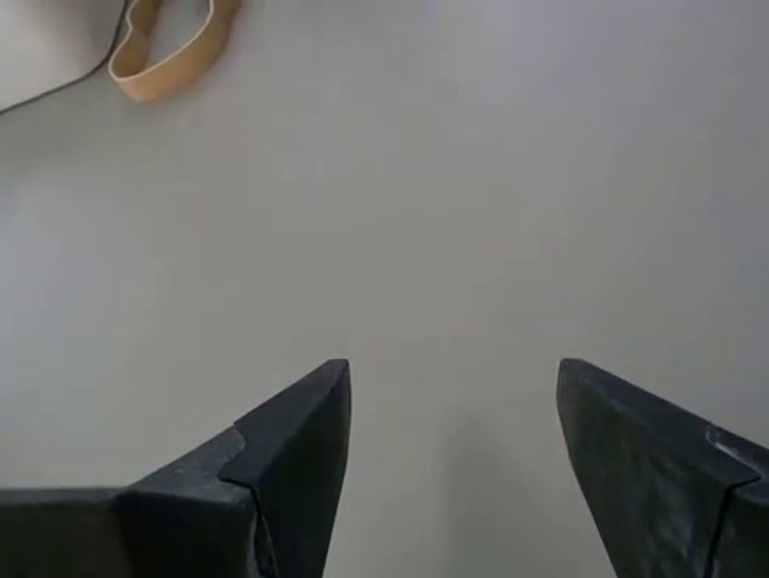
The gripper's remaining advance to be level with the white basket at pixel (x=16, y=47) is 233 mm.
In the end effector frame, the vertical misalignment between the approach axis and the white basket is 88 mm up.
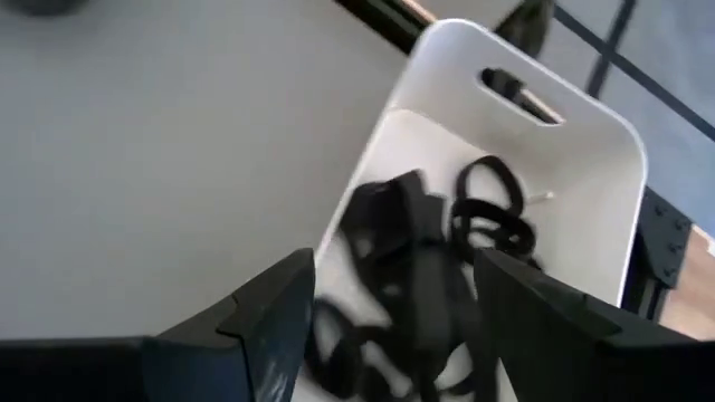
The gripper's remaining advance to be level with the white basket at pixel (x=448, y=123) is 155 mm.
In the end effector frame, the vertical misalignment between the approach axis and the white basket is 19 mm up.
